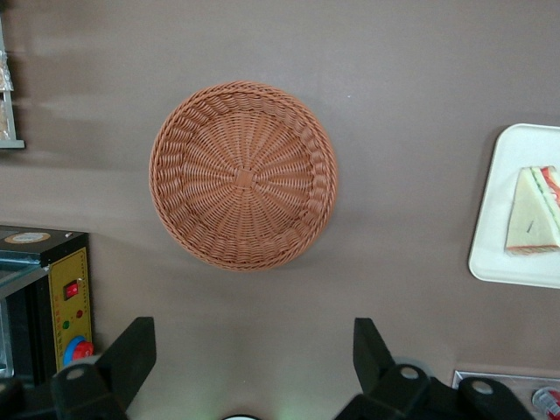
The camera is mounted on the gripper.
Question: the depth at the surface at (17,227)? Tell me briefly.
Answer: The scene depth at the surface at (17,227) is 60.6 cm.

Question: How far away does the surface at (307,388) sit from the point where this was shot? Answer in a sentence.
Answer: Measured from the camera, the surface at (307,388) is 66.0 cm away.

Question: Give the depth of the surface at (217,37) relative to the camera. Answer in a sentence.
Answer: The camera is separated from the surface at (217,37) by 53.2 cm.

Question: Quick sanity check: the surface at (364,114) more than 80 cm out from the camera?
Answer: No.

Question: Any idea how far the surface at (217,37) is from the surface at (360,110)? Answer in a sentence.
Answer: Measured point to point, the surface at (217,37) and the surface at (360,110) are 25.5 cm apart.

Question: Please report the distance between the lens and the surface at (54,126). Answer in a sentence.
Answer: The estimated depth of the surface at (54,126) from the camera is 57.5 cm.

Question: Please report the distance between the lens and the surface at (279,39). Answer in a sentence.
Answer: The image puts the surface at (279,39) at a depth of 52.8 cm.

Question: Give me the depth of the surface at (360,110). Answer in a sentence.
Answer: The camera is separated from the surface at (360,110) by 54.5 cm.

